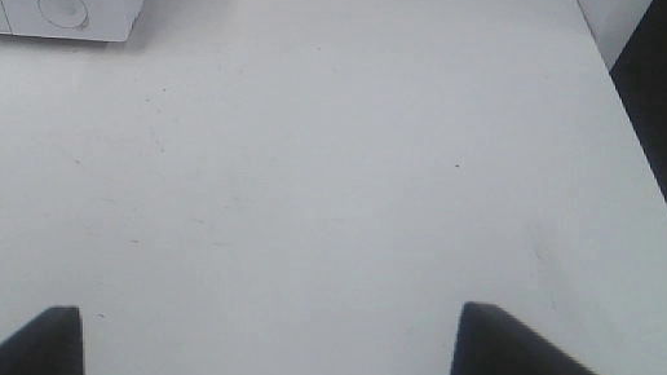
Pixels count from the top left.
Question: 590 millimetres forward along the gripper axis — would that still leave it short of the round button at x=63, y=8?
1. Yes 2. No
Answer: 2.

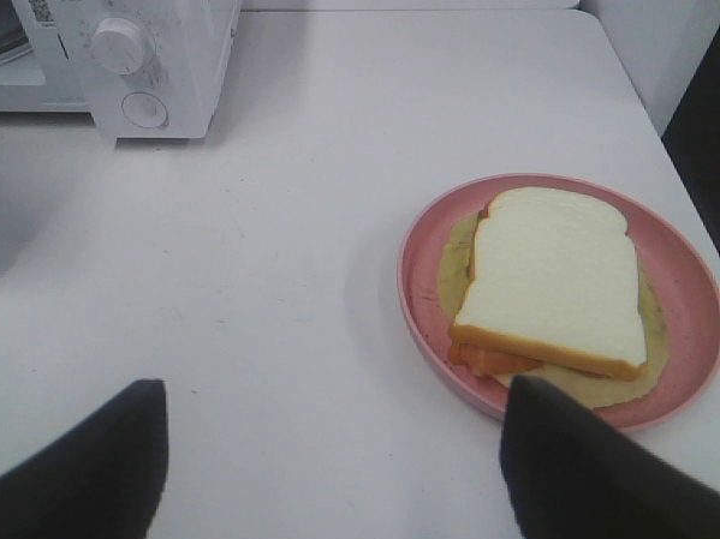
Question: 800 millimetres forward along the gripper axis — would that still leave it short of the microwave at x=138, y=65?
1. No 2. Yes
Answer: 1.

